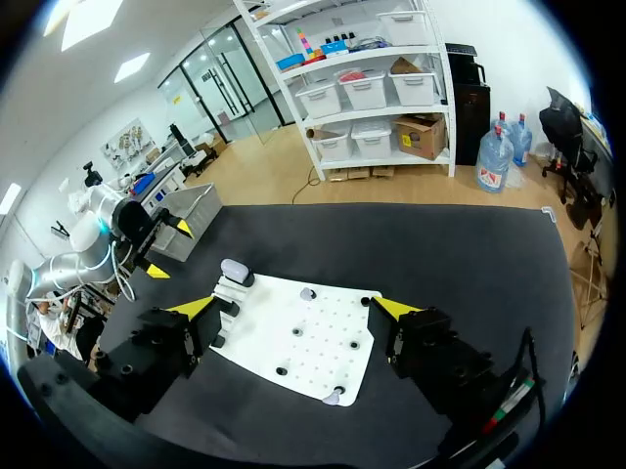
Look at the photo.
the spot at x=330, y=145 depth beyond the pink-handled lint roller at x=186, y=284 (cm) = pink-handled lint roller not visible
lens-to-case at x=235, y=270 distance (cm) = 31.5
